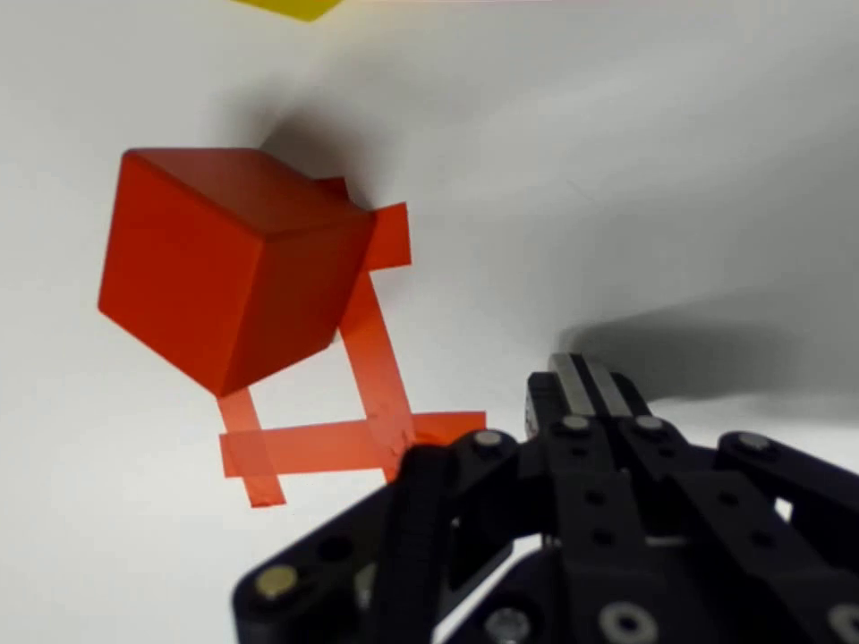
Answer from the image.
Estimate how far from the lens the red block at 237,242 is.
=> 14.5 cm
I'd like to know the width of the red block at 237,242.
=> 6.8 cm
